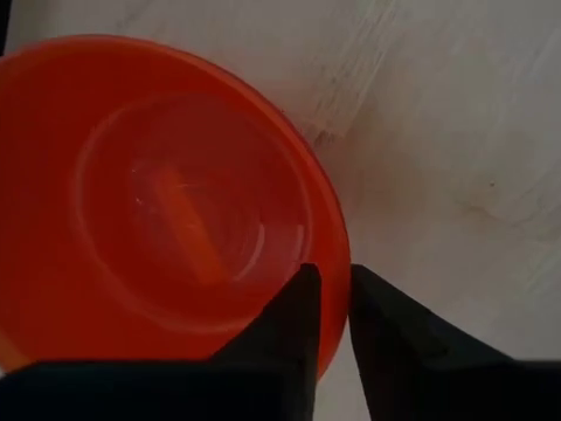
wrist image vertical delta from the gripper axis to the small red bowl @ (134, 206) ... 0.01 m up.
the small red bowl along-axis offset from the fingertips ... 0.03 m.
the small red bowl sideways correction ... 0.07 m left.
